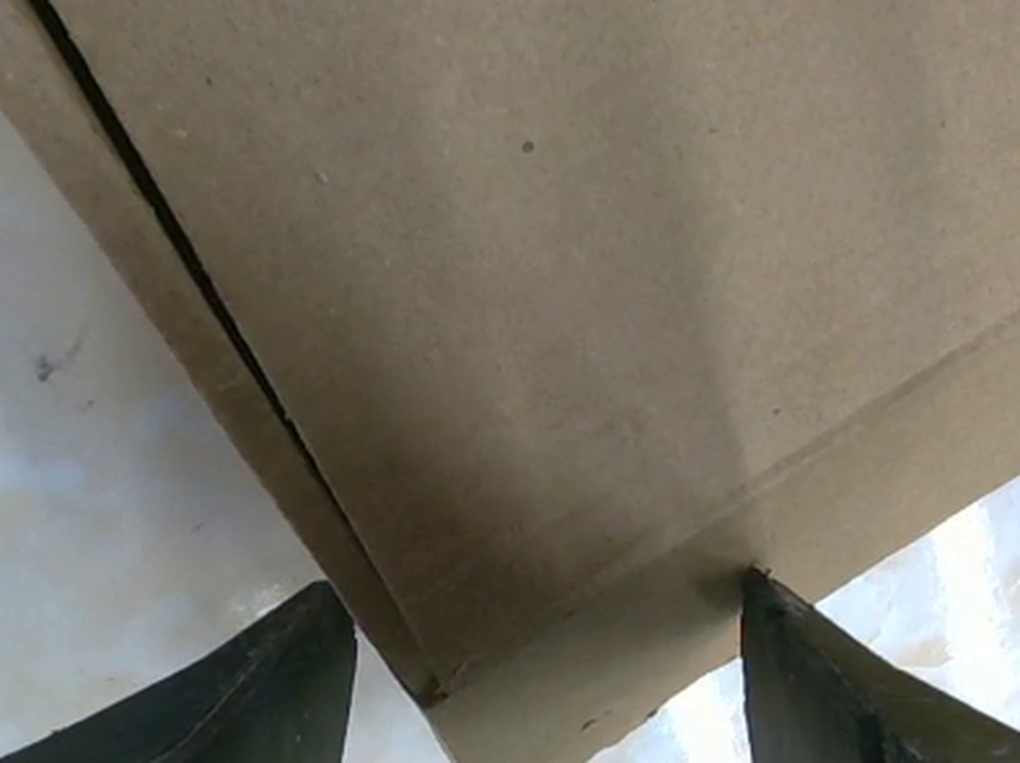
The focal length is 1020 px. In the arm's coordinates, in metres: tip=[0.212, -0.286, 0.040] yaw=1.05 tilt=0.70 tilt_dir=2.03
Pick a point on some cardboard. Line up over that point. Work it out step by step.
Cardboard: pixel (653, 221)
Going straight down, the gripper lands at: (542, 604)
Gap right in the image ≈ 0.001 m
Gap up in the image ≈ 0.057 m
Image right, in the arm's axes = (cos(yaw), sin(yaw)) = (cos(1.05), sin(1.05)) = (0.498, 0.867)
Image up, in the arm's axes = (-sin(yaw), cos(yaw)) = (-0.867, 0.498)
Move = gap right * image right + gap up * image up = 0.001 * (0.498, 0.867) + 0.057 * (-0.867, 0.498) = (-0.049, 0.029) m
Goal = tip + move = (0.212, -0.286) + (-0.049, 0.029) = (0.163, -0.257) m
Distance to move = sqrt((-0.049)^2 + 0.029^2) = 0.057 m
Lined up before the move (within 0.02 m)? 0.057 >= 0.02, so no
